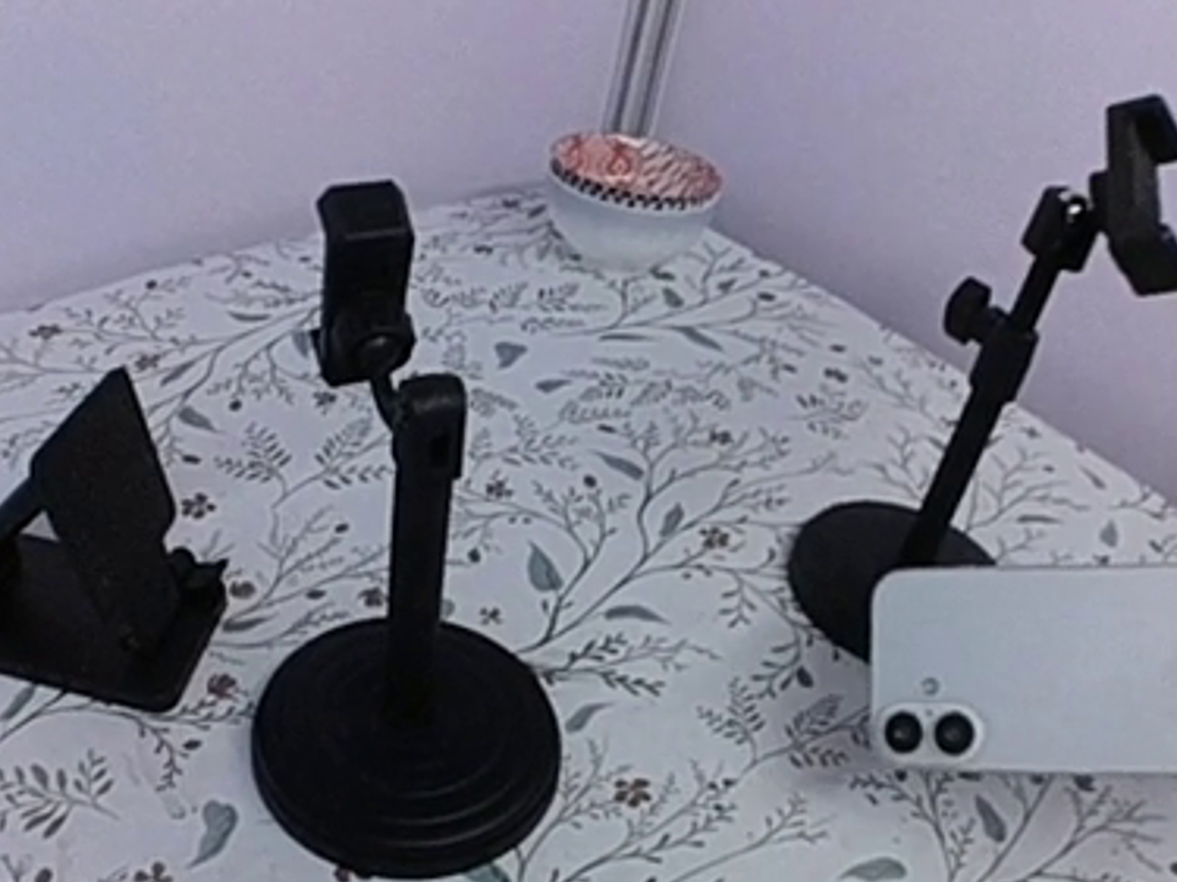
Input: distance from camera to the small patterned bowl, in millimetres?
Output: 643 mm
Input: The small patterned bowl — how wide is it in reality, in millimetres?
Output: 102 mm
Input: how far between the tall phone stand located at x=406, y=748 and the small patterned bowl located at x=629, y=199
Measure in millimetres.
Output: 417 mm
Input: Find the distance between the short stand located at x=23, y=607 and the camera. Measure in millimetres.
Output: 354 mm
